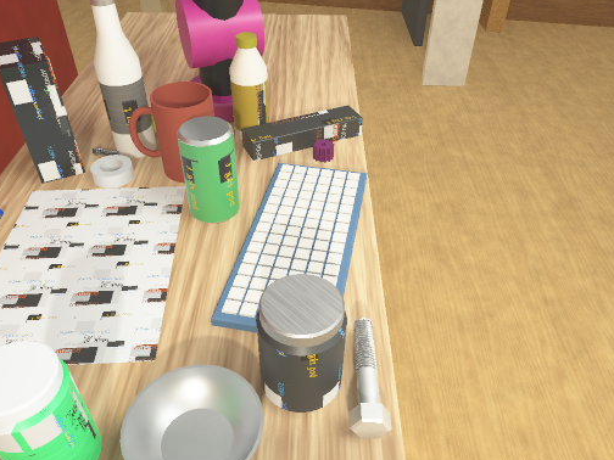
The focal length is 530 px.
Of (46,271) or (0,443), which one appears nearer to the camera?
(0,443)

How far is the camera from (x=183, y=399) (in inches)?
18.66

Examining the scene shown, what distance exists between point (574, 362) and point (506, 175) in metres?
0.912

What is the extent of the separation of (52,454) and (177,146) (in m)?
0.431

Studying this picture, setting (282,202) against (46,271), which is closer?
(46,271)

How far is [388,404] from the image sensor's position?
484 mm

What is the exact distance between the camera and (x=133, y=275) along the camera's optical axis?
60.8 centimetres

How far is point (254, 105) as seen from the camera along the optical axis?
80.2 cm

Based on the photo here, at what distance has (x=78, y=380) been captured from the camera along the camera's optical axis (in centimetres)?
50.0

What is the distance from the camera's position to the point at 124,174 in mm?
738

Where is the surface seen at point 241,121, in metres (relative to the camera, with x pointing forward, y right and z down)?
(0.821, -0.101, -0.169)

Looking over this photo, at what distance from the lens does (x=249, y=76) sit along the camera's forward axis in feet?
2.529

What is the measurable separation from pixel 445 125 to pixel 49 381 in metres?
2.327

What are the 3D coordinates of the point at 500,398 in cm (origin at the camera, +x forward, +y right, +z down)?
(136.6, 50.3, 43.9)

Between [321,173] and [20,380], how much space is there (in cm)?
47.6

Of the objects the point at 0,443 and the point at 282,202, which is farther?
the point at 282,202

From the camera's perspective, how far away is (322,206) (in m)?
0.685
